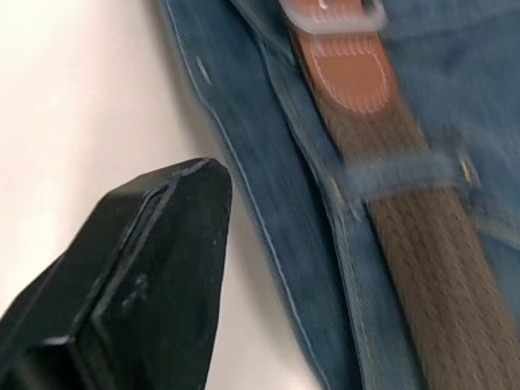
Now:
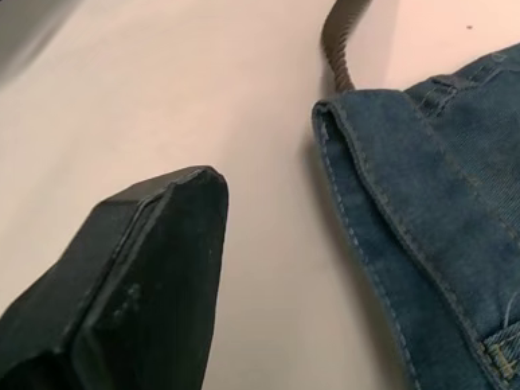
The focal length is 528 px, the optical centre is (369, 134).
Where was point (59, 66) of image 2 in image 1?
out of view
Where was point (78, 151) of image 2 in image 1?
out of view
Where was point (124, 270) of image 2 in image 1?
on the gripper
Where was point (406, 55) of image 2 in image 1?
out of view
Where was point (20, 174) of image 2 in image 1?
out of view
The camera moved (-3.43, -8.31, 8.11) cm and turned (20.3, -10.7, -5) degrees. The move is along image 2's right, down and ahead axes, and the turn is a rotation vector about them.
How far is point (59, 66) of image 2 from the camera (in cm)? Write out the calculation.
Same point in image 1: out of view, so can't triangulate
Estimated depth ~ 25.8 cm
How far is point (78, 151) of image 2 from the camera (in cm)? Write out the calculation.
Same point in image 1: out of view, so can't triangulate
Estimated depth ~ 22.4 cm
